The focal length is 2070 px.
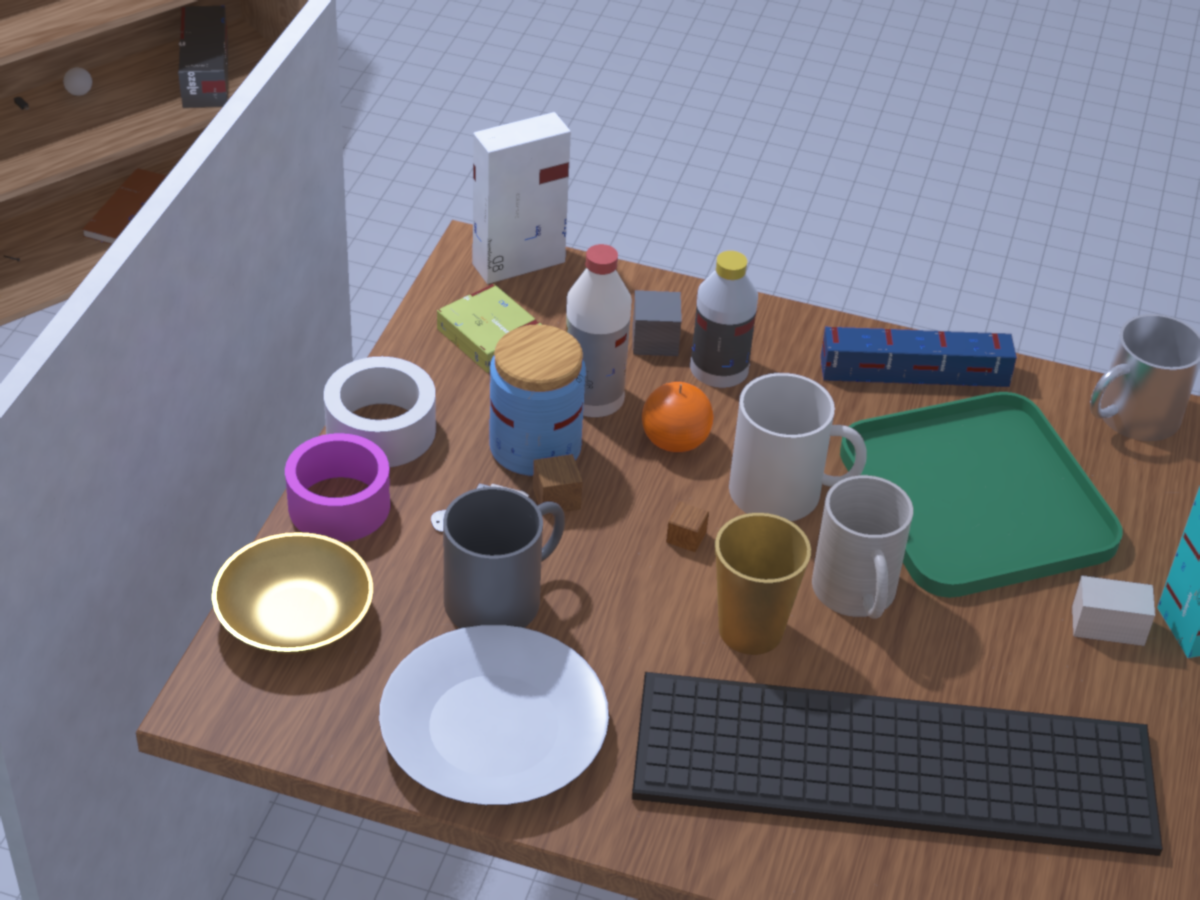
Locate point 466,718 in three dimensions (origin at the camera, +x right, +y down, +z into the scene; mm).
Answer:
(-113, 228, 1753)

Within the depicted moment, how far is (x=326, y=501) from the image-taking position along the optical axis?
1869 mm

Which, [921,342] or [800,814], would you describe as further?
[921,342]

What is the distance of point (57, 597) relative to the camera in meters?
1.830

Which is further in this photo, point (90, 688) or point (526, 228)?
point (526, 228)

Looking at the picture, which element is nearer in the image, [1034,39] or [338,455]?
[338,455]

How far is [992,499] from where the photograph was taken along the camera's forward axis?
1.975 meters

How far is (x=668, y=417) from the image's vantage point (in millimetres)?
1963

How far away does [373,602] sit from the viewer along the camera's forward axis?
1848 millimetres

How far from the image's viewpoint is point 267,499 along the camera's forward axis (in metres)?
2.296

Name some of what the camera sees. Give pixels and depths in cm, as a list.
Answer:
- bottle (724, 323): 202.0 cm
- tray (987, 494): 198.0 cm

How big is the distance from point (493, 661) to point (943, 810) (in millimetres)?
403

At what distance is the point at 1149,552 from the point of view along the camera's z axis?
193.8cm

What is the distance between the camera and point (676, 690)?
5.803 ft

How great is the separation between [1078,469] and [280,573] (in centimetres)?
76.6

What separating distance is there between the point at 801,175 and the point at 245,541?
1615 millimetres

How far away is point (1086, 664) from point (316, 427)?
971 millimetres

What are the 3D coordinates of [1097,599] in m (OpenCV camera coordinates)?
(0.442, 0.133, 1.836)
